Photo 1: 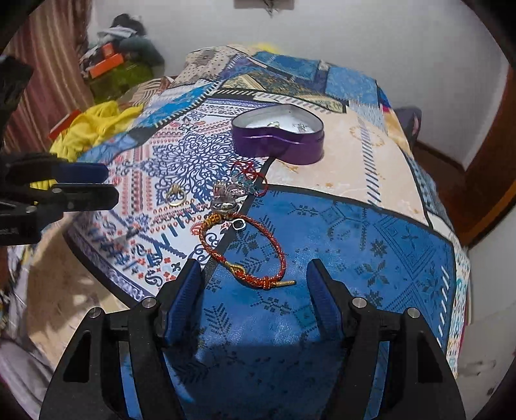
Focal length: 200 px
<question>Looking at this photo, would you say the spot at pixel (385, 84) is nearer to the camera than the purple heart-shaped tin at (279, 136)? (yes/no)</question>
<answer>No.</answer>
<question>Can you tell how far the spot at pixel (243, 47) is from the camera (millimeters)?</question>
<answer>598</answer>
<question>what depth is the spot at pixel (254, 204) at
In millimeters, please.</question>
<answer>160</answer>
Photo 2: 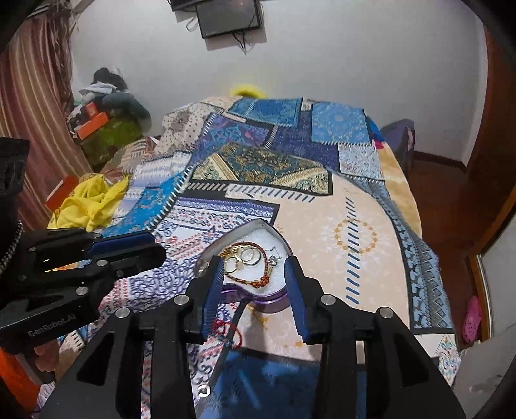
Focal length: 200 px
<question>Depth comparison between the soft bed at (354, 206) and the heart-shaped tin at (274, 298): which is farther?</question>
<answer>soft bed</answer>
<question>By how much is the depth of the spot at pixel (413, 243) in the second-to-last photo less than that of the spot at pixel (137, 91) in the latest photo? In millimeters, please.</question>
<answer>1158</answer>
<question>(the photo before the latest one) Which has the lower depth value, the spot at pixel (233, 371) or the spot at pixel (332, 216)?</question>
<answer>spot at pixel (233, 371)</answer>
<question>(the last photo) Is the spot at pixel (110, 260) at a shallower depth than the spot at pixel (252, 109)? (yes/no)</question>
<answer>Yes.</answer>
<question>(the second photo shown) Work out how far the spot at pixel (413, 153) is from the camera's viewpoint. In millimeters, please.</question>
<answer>947</answer>
